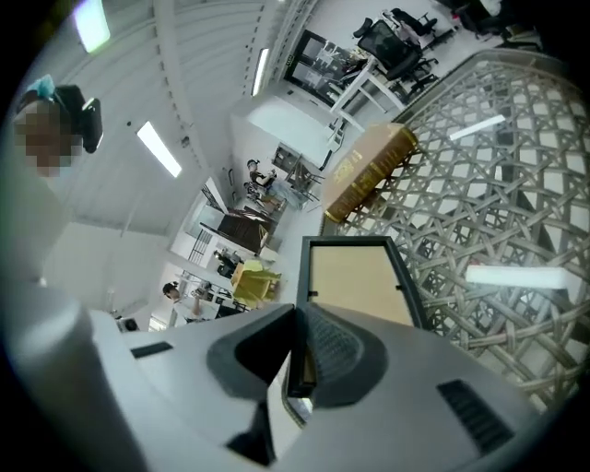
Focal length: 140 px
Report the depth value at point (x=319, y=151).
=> ~323.0 cm
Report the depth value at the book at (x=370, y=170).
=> ~20.5 cm
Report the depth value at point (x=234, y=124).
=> ~279.7 cm
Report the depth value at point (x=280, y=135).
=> ~288.4 cm
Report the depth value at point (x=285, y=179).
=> ~368.9 cm
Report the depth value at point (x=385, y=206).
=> ~20.4 cm
